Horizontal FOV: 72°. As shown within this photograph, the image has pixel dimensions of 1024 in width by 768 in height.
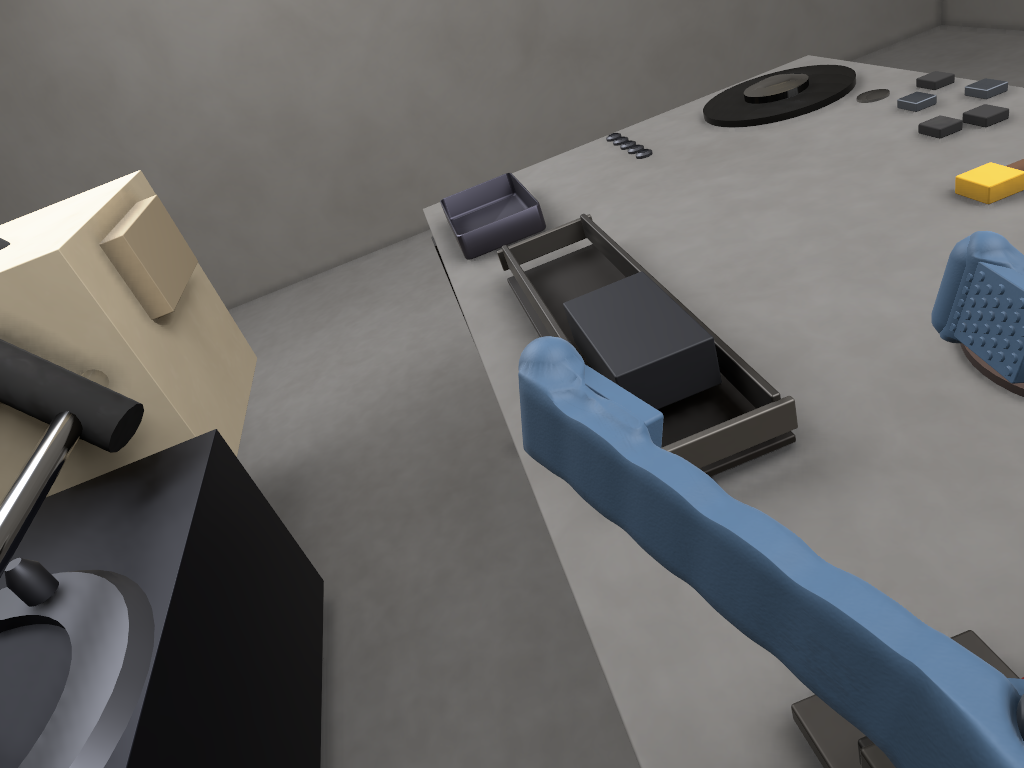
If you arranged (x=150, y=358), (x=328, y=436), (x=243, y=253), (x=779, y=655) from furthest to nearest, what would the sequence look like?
(x=243, y=253) → (x=328, y=436) → (x=150, y=358) → (x=779, y=655)

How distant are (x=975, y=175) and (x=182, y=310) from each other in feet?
4.60

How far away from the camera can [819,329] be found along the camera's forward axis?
2.247 feet

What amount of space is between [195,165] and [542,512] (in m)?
2.77

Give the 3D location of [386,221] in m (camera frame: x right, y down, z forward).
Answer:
(-0.559, -0.723, 3.112)

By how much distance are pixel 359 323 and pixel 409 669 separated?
5.090 feet

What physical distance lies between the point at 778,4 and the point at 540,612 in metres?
2.92

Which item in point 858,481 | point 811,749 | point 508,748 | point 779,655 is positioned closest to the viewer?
point 779,655

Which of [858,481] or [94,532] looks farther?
[94,532]

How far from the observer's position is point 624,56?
298.8 centimetres

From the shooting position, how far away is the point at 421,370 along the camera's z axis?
213.4 cm

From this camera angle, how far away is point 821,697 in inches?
4.71

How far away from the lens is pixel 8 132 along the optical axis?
2.64 m

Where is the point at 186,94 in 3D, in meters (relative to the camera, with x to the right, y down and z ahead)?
(-1.260, -1.121, 2.707)

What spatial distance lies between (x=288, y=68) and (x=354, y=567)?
210.8cm

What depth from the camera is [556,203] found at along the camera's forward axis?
119.6cm

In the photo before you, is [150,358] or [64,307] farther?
[150,358]

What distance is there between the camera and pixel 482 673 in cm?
120.1

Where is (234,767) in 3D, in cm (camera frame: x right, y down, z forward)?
(-34.9, 48.2, 87.9)

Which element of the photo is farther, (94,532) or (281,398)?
(281,398)

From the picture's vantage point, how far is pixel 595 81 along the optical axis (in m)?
3.01

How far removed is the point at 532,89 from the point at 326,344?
1419 millimetres

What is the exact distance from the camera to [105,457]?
128.4 centimetres
